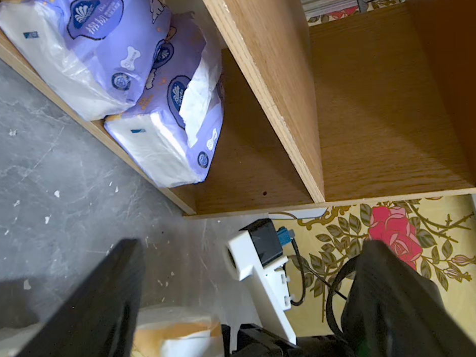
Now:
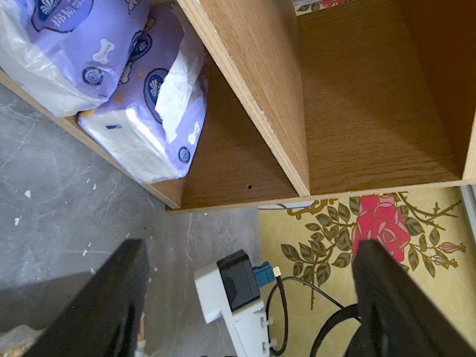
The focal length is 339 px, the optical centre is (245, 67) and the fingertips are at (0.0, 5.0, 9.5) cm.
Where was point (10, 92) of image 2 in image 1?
[43, 96]
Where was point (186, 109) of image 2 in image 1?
[206, 115]
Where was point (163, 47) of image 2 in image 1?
[184, 55]
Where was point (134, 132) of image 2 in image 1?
[158, 136]
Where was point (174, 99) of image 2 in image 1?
[196, 105]
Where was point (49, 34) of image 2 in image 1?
[84, 41]
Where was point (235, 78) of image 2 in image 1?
[258, 83]
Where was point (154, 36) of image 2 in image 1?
[176, 45]
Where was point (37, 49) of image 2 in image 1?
[73, 55]
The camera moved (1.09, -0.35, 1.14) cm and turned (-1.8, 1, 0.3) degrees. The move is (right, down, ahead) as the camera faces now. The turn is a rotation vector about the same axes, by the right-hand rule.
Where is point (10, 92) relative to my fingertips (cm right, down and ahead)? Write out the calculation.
Match in image 1: (43, 96)
Lens distortion: small
With the camera's turn undone = (43, 96) rotated by (1.8, -1, -0.3) degrees = (35, 87)
Disparity in x = 35 − 10 = 25 px
Pixels from centre = 35 − 245 = -210 px
Depth = (focal length × move right − pixels from centre × move ahead) ÷ disparity = (339 × 1.09 − (-210) × 1.14) ÷ 25 = (369.51 − (-239.4)) ÷ 25 = 608.91 ÷ 25 = 24.4 cm
Right of the camera = (x − centre x) × depth ÷ focal length = (10 − 245) × 24.4 ÷ 339 = -16.9 cm
Down from the camera = (y − centre y) × depth ÷ focal length = (92 − 67) × 24.4 ÷ 339 = 1.8 cm
From the fingertips = (right, down, depth) − fingertips = (-16.9, 1.8, 24.4) − (0.0, 5.0, 9.5) = (-16.9, -3.2, 14.9) cm
Between the fingers? no
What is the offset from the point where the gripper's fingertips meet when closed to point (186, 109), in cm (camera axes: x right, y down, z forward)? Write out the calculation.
Match in image 1: (206, 115)
Lens distortion: small
With the camera's turn undone = (206, 115) rotated by (1.8, -1, -0.3) degrees = (200, 104)
Disparity in x = 200 − 186 = 14 px
Pixels from centre = 200 − 245 = -45 px
Depth = (focal length × move right − pixels from centre × move ahead) ÷ disparity = (339 × 1.09 − (-45) × 1.14) ÷ 14 = (369.51 − (-51.3)) ÷ 14 = 420.81 ÷ 14 = 30.1 cm
Right of the camera ≈ -5.2 cm
Down from the camera ≈ 3.5 cm
From the fingertips = (right, down, depth) − fingertips = (-5.2, 3.5, 30.1) − (0.0, 5.0, 9.5) = (-5.2, -1.5, 20.6) cm
Between the fingers? no
